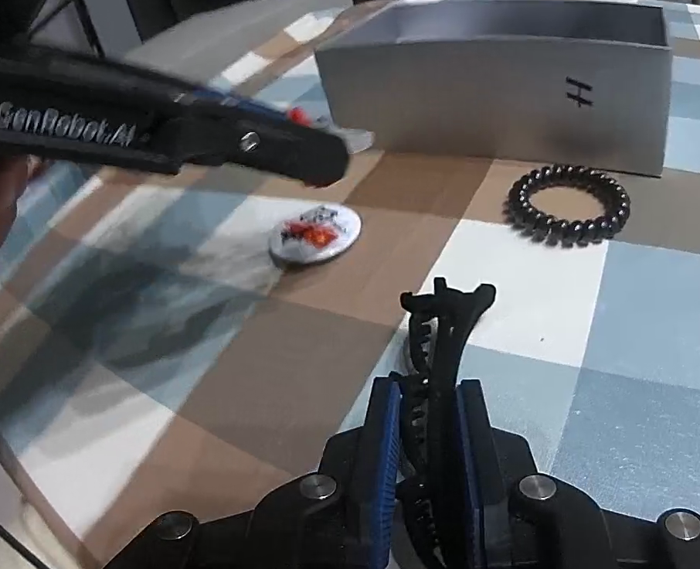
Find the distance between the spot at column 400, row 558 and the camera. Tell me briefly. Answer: Roughly 4.3 inches.
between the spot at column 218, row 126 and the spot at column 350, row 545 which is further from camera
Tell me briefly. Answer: The farther one is the spot at column 218, row 126.
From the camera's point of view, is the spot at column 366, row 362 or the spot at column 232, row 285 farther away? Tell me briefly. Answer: Looks like the spot at column 232, row 285.
